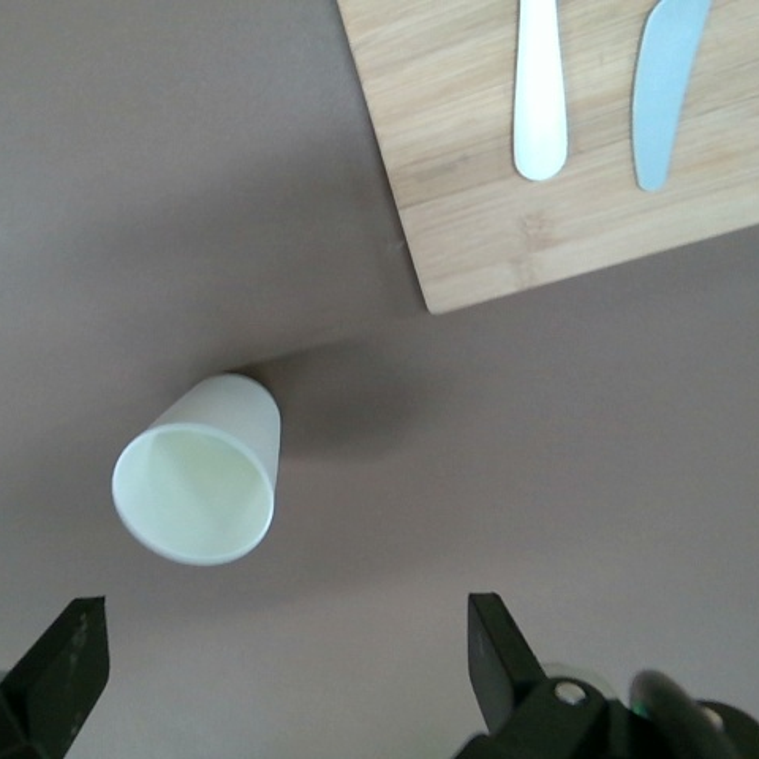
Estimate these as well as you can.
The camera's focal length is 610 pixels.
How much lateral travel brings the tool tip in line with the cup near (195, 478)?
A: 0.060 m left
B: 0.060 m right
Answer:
A
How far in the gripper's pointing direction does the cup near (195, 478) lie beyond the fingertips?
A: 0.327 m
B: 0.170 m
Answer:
B
